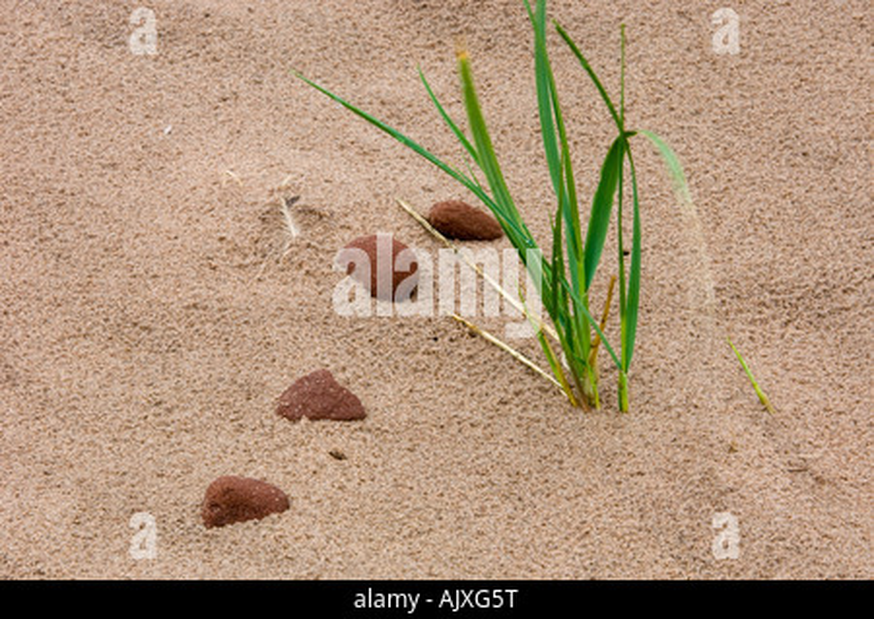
Distance of the straw-colored stem located at [478, 270] from the lens (mm)?
1076 mm
Can you estimate how far the spot at pixel [500, 433] is from the straw-colored stem located at [478, 270] (mm)?
127 mm
i need the depth for the curved grass blade located at [632, 276]
Answer in mm.
912 mm
